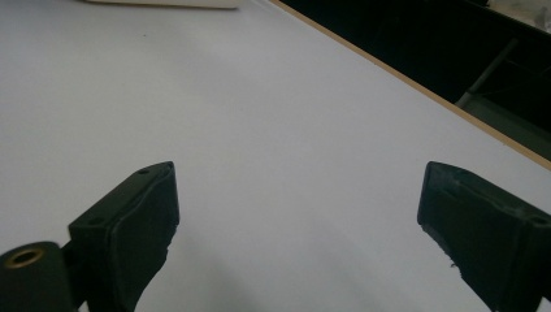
<question>What depth would a depth sensor at the camera report for the spot at pixel column 303, row 63, in cm? Roughly is fine. Say it as you would aloud.</question>
<answer>thirty-five centimetres</answer>
<question>Which is at a greater distance from the camera, the spot at pixel column 129, row 250 or the spot at pixel column 263, row 163?</question>
<answer>the spot at pixel column 263, row 163</answer>
<question>closer one? the spot at pixel column 252, row 226 / the spot at pixel column 320, row 163</question>
<answer>the spot at pixel column 252, row 226</answer>
